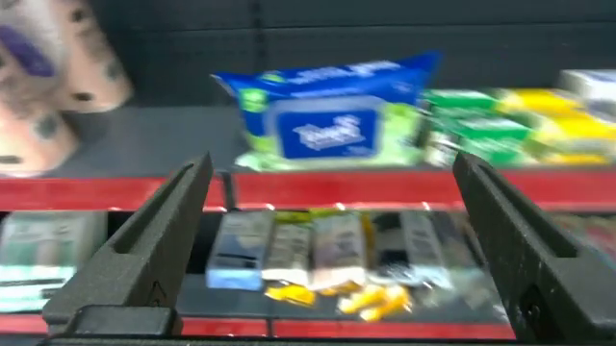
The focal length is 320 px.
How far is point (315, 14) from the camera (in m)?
0.518
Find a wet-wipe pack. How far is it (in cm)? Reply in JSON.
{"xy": [332, 111], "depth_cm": 30.5}
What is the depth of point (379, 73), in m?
0.293
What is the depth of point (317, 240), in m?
0.732
